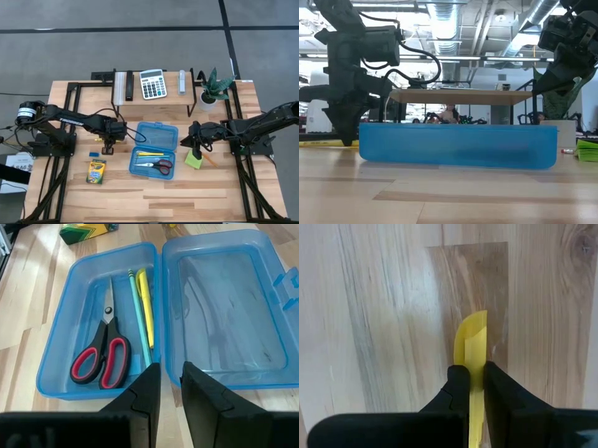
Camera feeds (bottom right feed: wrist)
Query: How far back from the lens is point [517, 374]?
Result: 0.113 m
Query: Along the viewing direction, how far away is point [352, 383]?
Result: 0.122 m
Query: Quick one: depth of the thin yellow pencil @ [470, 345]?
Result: 0.104 m
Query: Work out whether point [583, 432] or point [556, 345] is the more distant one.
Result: point [556, 345]
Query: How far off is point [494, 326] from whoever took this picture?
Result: 0.108 m
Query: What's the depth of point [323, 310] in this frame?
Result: 0.114 m
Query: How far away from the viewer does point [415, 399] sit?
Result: 0.121 m
